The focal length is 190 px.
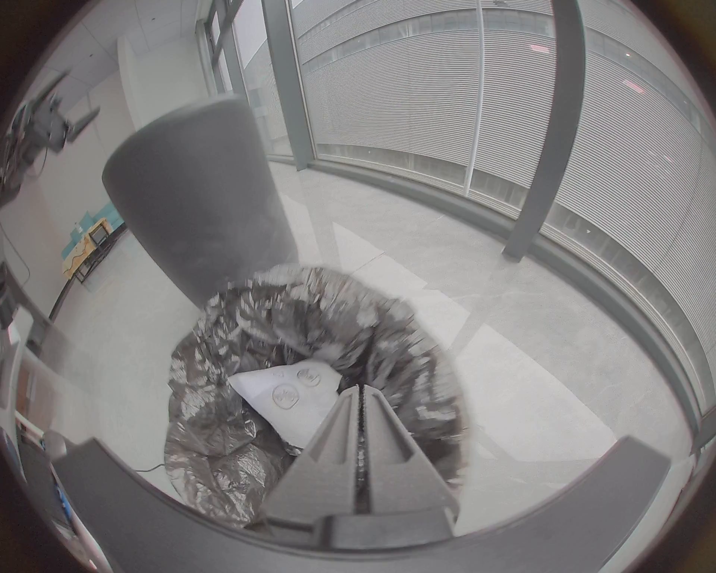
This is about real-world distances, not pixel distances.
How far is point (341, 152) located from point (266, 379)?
1.31 metres

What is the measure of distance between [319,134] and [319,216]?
83.1cm

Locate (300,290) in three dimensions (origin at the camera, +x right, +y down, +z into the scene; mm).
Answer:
(-48, 3, 160)

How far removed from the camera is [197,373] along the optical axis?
119 mm

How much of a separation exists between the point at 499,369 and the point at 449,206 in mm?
609

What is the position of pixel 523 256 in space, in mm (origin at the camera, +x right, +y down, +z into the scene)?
(499, -88, 469)

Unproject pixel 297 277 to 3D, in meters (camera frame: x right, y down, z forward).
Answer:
(-0.053, -0.008, 0.167)

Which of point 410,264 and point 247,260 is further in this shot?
point 410,264

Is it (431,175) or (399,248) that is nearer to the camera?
(399,248)

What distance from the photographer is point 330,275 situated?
0.17 metres

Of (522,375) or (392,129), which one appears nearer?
(522,375)

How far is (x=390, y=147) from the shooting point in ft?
2.61

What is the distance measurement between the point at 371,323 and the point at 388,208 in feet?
2.36

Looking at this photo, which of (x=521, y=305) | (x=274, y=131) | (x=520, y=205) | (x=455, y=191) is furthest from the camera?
(x=274, y=131)

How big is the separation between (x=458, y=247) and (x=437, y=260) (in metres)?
0.10

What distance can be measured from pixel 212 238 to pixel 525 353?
25.38 inches

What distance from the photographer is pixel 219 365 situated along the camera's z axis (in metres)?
0.14

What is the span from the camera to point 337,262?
573 mm

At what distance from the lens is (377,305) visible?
6.02 inches

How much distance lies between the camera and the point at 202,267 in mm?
291

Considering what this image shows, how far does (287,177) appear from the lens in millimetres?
1282

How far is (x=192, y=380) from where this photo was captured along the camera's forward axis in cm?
11.2

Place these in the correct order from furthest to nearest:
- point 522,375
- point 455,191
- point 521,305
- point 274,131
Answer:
point 274,131, point 455,191, point 521,305, point 522,375
